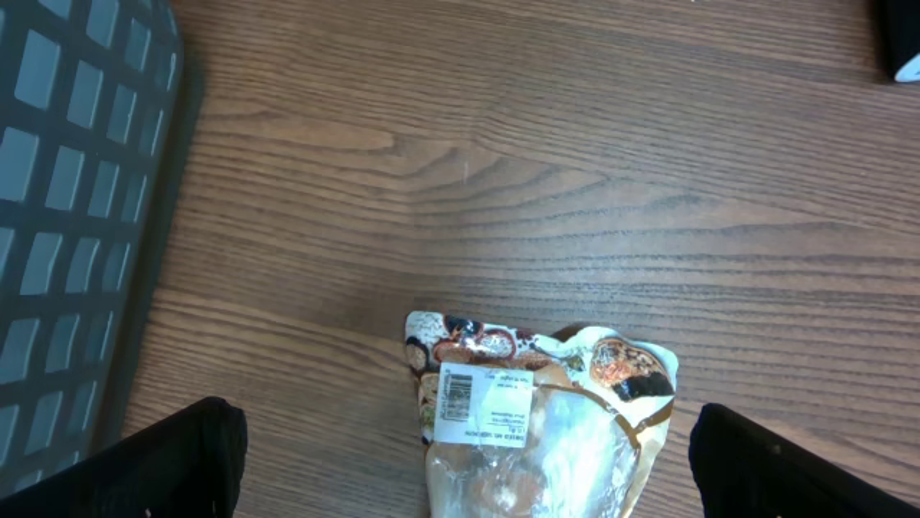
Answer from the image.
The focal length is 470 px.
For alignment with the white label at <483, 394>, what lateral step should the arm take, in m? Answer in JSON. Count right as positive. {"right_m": 0.011}
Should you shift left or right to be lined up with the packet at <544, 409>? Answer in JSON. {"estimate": "right"}
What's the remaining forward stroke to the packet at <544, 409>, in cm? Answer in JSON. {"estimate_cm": 11.8}
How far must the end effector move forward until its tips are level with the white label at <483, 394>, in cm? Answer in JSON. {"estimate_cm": 11.6}
